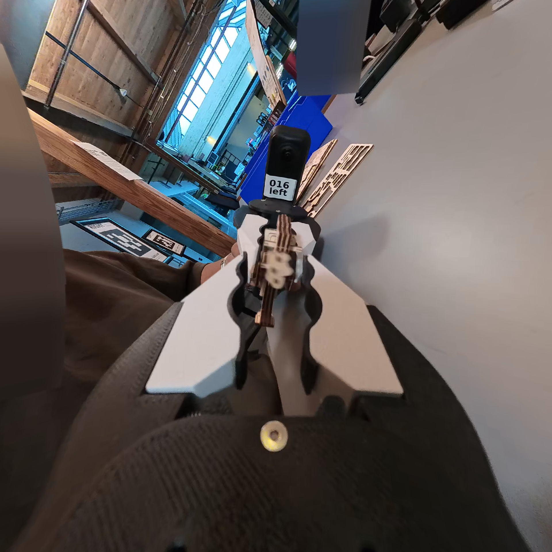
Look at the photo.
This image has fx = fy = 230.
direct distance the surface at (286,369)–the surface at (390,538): 20.0 cm.
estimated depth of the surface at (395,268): 18.1 cm.
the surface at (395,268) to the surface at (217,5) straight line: 709.3 cm.
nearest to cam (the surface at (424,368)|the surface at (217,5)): The surface at (424,368).
